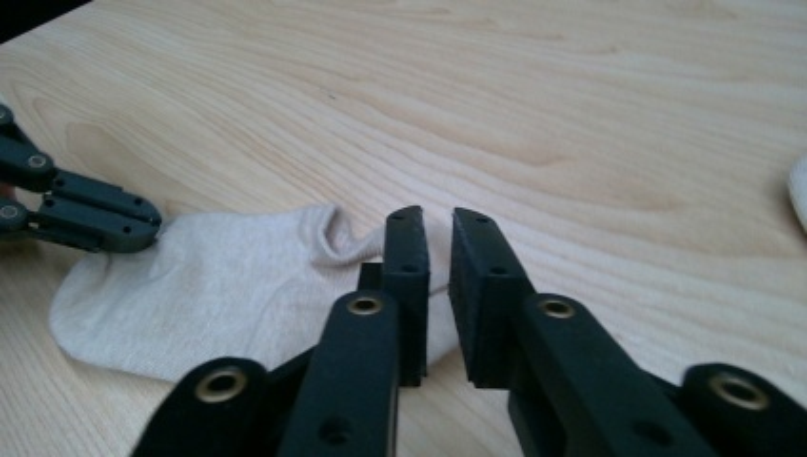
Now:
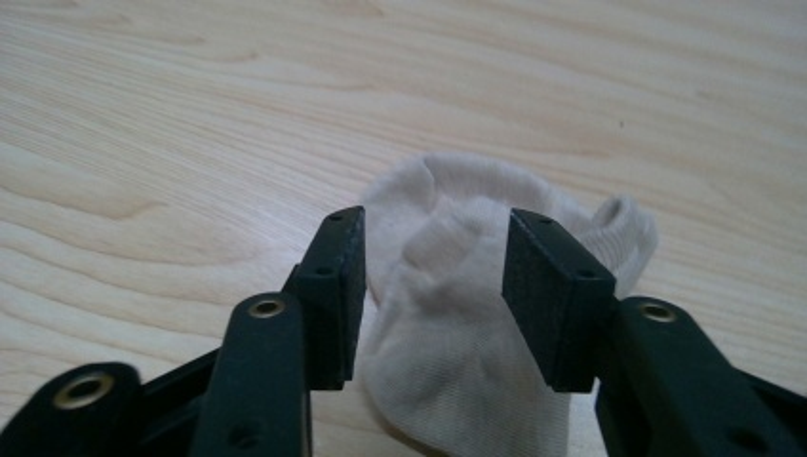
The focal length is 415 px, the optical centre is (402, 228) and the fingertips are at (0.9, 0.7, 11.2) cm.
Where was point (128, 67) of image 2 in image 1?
[506, 56]
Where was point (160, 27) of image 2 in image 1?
[522, 27]
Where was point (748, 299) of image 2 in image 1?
out of view
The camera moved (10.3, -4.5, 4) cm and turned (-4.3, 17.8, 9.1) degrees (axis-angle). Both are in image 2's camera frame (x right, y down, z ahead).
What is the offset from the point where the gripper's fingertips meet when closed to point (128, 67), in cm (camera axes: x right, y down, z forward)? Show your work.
Match in image 1: (506, 56)
Lens distortion: small
With the camera's turn undone = (506, 56) rotated by (4.3, -17.8, -9.1) degrees = (345, 17)
Parallax in x = 345 - 128 = 217 px
Pixels from centre = 345 - 402 = -57 px
Depth = (focal length × move right - pixels from centre × move ahead) / parallax = (415 × 10.3 - (-57) × 4) / 217 = (4274.5 - (-228)) / 217 = 4502.5 / 217 = 20.7 cm
Right of the camera ≈ -13.8 cm
Down from the camera ≈ -8.1 cm
Offset = (right, down, depth) - fingertips = (-13.8, -8.1, 20.7) - (0.9, 0.7, 11.2) = (-14.7, -8.8, 9.5) cm
Would the fingertips close on that exact spot? no
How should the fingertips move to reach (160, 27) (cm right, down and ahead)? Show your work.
Match in image 1: (522, 27)
Lens distortion: small
With the camera's turn undone = (522, 27) rotated by (4.3, -17.8, -9.1) degrees = (357, -13)
Parallax in x = 357 - 160 = 197 px
Pixels from centre = 357 - 402 = -45 px
Depth = (focal length × move right - pixels from centre × move ahead) / parallax = (415 × 10.3 - (-45) × 4) / 197 = (4274.5 - (-180)) / 197 = 4454.5 / 197 = 22.6 cm
Right of the camera = (x - centre x) × depth / focal length = (160 - 402) × 22.6 / 415 = -13.2 cm
Down from the camera = (y - centre y) × depth / focal length = (27 - 228) × 22.6 / 415 = -10.9 cm
Offset = (right, down, depth) - fingertips = (-13.2, -10.9, 22.6) - (0.9, 0.7, 11.2) = (-14.1, -11.6, 11.4) cm
Would the fingertips close on that exact spot? no
